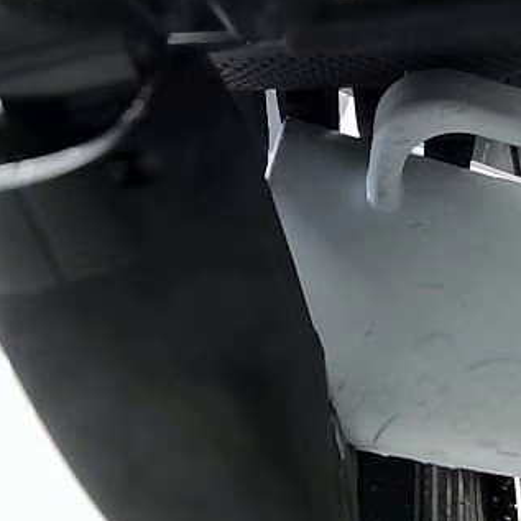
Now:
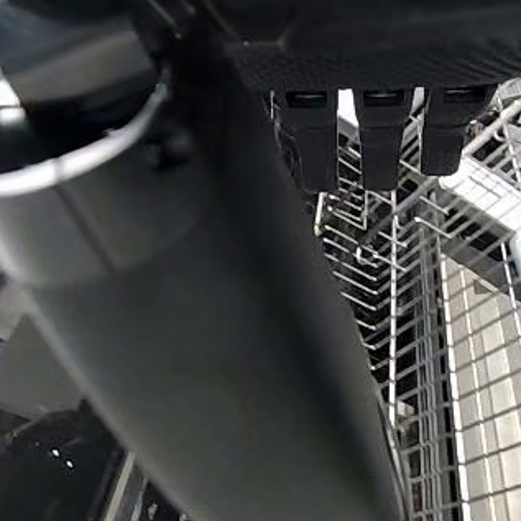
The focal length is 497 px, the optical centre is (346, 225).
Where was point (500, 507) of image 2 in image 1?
out of view
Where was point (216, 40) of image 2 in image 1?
on the gripper
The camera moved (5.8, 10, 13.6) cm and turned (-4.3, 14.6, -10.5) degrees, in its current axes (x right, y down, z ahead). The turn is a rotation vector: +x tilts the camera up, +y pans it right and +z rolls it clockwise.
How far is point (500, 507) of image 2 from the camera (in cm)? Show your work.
In image 1: out of view, so can't triangulate
Estimated depth ≈ 39.6 cm
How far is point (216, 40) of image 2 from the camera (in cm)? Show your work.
In image 1: it moves with the camera, so can't triangulate
Estimated depth ≈ 5.5 cm
